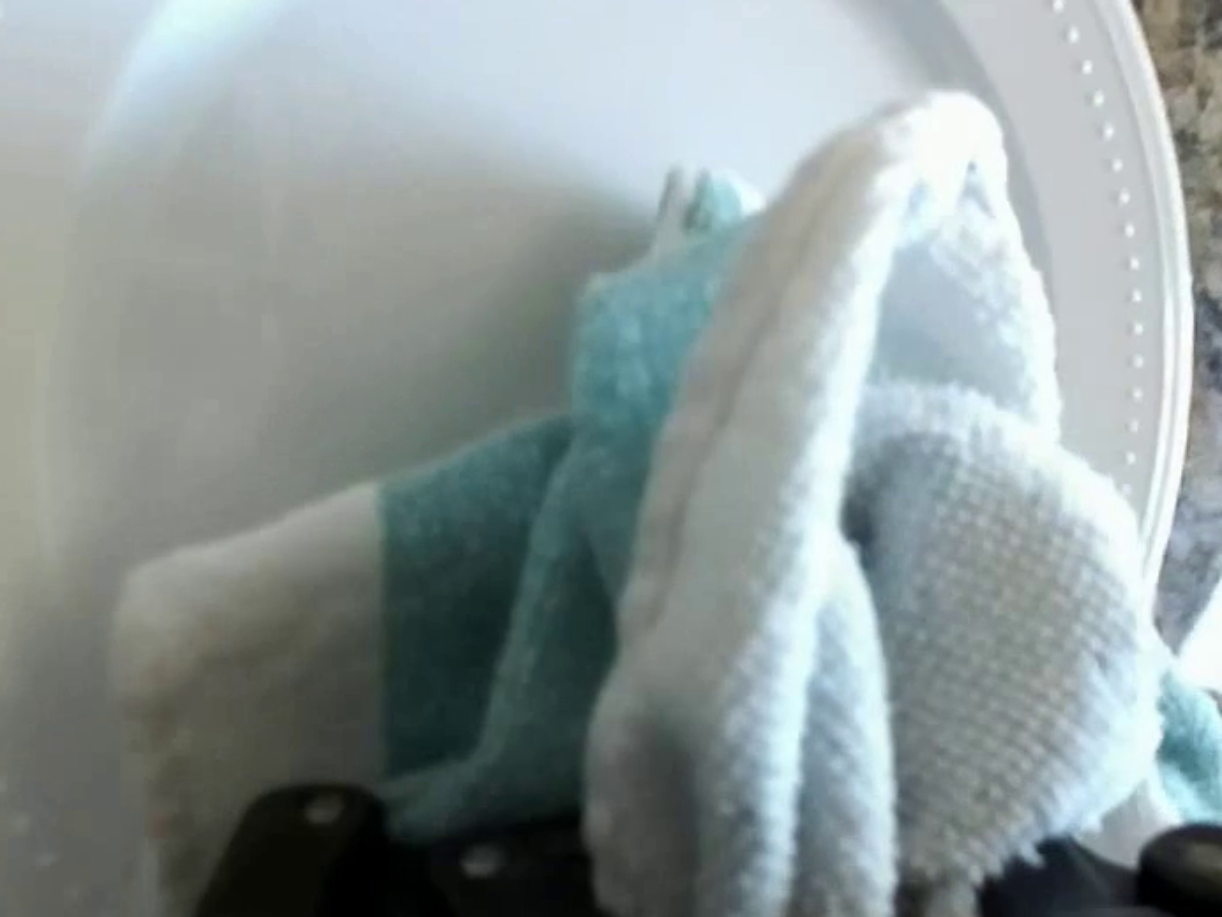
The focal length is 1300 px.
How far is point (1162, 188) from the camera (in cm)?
18.8
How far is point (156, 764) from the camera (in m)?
0.131
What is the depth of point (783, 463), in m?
0.104
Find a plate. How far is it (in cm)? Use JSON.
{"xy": [184, 234], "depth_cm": 13.9}
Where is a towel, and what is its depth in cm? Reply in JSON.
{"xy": [740, 613], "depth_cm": 10.0}
